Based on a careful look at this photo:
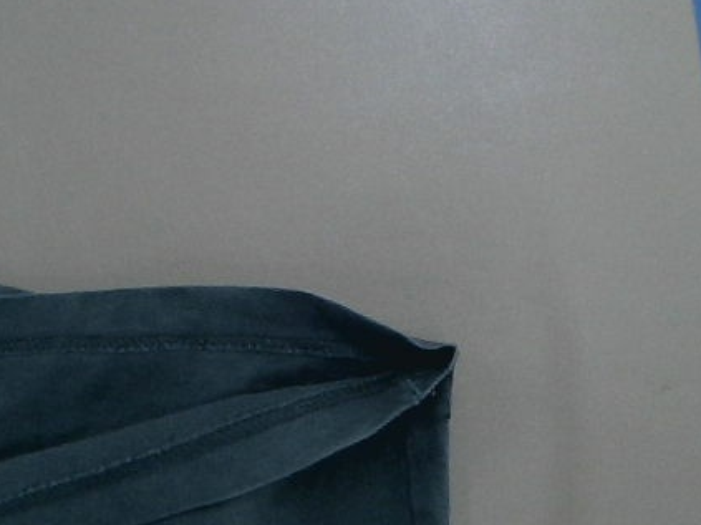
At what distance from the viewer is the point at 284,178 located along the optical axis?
0.274 m

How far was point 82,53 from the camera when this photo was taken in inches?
11.01

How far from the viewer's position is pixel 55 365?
0.851 ft

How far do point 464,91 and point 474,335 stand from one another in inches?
3.44

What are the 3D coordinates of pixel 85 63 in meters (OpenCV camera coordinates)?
(-0.098, -0.074, 0.279)

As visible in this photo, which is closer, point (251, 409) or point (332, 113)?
point (251, 409)

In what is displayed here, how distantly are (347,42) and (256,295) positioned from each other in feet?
0.325

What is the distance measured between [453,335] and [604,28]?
0.124m

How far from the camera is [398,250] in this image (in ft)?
0.889

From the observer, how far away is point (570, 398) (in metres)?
0.265

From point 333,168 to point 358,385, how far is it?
0.077 m

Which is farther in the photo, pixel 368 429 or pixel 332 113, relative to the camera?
pixel 332 113

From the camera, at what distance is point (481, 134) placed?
276 mm

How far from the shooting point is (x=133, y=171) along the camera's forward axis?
0.900 feet

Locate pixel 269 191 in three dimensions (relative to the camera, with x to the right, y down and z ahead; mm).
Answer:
(-29, -26, 273)

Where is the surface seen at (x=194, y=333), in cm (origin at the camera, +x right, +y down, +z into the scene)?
(-5.3, 2.4, 26.0)

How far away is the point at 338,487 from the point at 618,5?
0.198 m

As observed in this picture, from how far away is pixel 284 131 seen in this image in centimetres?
27.6

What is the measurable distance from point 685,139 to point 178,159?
0.591 feet

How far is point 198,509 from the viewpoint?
25.2 cm
